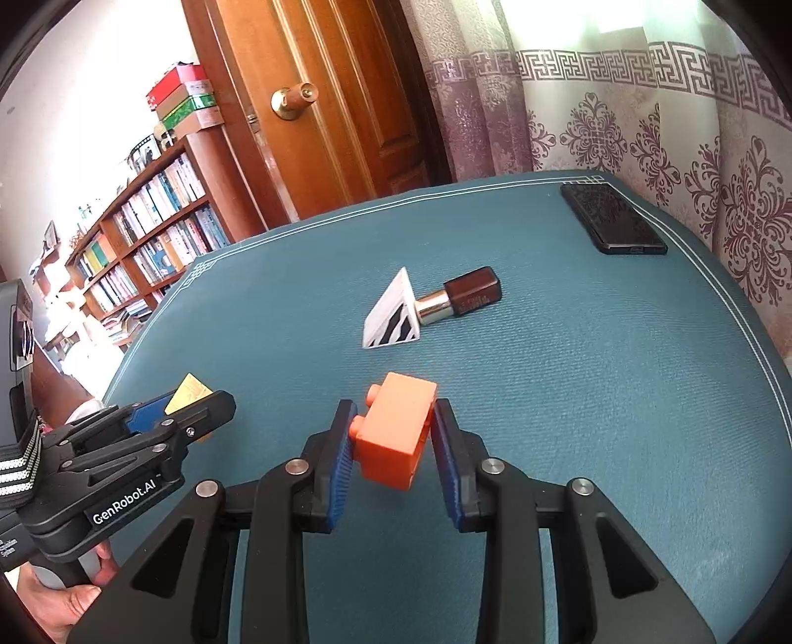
Can you estimate how long the small dark bottle at pixel (474, 289) is (inches)? Tell me briefly. Answer: It's about 2 in long.
How wide must the gripper open to fit around the small dark bottle at pixel (474, 289) (inches)? Tell me briefly. Answer: Around 1 in, I'd say.
What's the depth of the black phone at pixel (617, 229) in this frame (inches)? Tell me briefly. Answer: 9 in, roughly.
